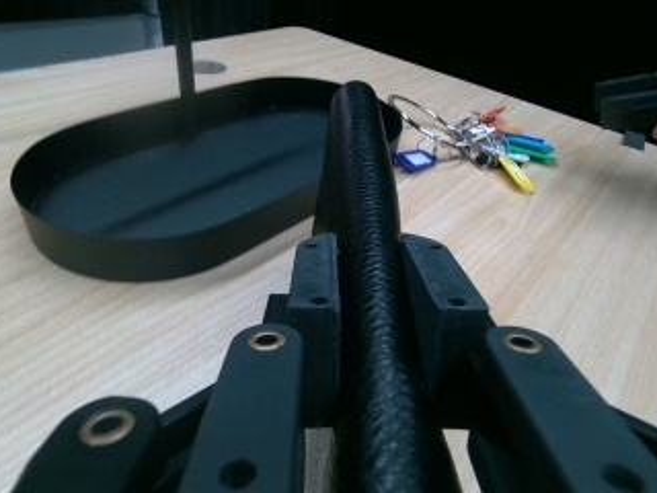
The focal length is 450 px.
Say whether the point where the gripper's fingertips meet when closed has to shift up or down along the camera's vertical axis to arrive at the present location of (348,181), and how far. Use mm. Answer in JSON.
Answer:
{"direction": "up", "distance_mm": 30}

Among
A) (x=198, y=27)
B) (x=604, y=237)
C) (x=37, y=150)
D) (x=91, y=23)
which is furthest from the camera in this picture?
(x=198, y=27)

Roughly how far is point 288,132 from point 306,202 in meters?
0.133

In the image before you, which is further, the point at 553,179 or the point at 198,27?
the point at 198,27

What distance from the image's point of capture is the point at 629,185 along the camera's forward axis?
1.303 feet

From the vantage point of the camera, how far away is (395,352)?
3.21 inches

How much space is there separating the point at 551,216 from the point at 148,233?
11.38 inches

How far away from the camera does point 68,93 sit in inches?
16.48

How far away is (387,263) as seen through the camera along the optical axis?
10.2 centimetres

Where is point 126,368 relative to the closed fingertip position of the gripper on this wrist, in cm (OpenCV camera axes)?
(-9.9, 4.7, 8.5)

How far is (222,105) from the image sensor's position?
15.40 inches

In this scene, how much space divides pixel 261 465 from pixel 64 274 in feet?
0.766

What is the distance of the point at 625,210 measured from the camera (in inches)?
14.23

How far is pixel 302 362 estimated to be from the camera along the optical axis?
0.218ft

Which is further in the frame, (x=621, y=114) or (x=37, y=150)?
(x=621, y=114)

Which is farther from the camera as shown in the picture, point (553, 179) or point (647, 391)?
point (553, 179)

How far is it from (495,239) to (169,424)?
0.285m

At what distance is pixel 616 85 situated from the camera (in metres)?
0.374

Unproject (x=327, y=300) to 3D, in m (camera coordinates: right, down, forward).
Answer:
(0.000, 0.010, 0.079)

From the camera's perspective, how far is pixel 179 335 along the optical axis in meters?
0.216

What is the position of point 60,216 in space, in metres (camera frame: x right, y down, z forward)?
(-0.165, -0.018, 0.272)

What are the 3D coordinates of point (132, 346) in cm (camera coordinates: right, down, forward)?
(-9.2, 4.7, 20.8)

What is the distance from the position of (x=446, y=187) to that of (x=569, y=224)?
0.095m

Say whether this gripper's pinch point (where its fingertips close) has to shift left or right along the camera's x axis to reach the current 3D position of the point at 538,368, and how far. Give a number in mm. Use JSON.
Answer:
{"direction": "right", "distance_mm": 22}

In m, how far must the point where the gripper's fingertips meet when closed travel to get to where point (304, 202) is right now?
0.180

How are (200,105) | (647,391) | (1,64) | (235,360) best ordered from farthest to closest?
(1,64), (200,105), (647,391), (235,360)

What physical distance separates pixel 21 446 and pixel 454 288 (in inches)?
6.99
